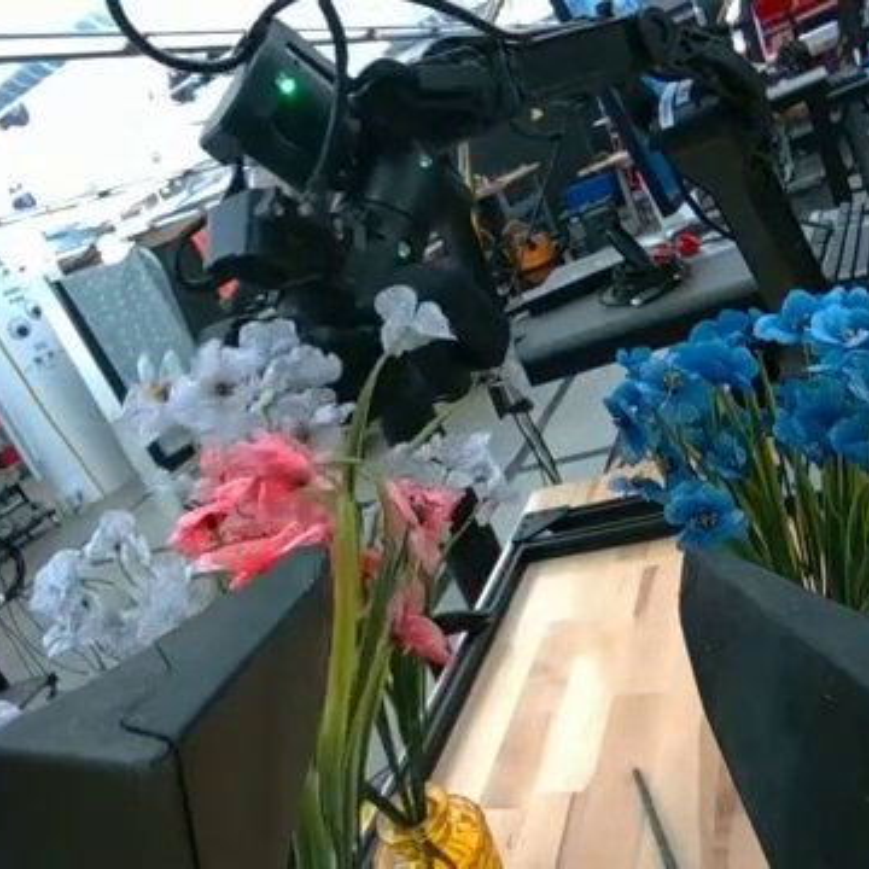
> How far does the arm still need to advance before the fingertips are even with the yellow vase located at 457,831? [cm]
Still 25.5 cm.
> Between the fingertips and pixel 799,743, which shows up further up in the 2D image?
The fingertips are further up in the 2D image.
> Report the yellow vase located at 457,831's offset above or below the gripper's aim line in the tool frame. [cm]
Move 31.6 cm down.
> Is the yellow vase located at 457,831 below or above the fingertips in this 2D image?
The yellow vase located at 457,831 appears below the fingertips in the 2D image.
